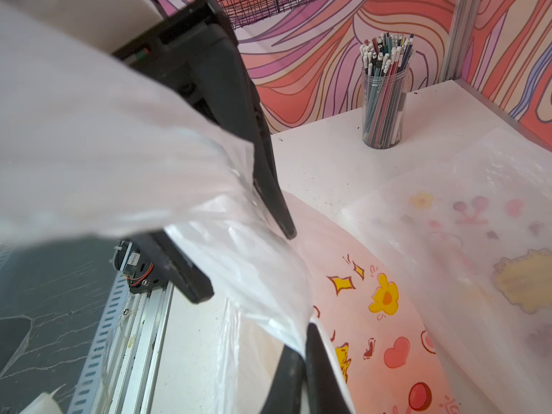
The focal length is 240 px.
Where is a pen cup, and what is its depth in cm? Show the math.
Position in the image: (385, 89)
Edge pixels: (384, 148), (385, 76)
Size in the image = sqrt((385 - 384)^2 + (148 - 76)^2) = 72 px
True size: about 14.0 cm
Distance from the camera = focal length * true size / size in the image = 240 * 14.0 / 72 = 46.7 cm
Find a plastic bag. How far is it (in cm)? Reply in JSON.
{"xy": [512, 243], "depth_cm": 34.7}
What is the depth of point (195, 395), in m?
0.32
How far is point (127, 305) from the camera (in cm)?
42.3
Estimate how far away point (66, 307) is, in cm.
44.6
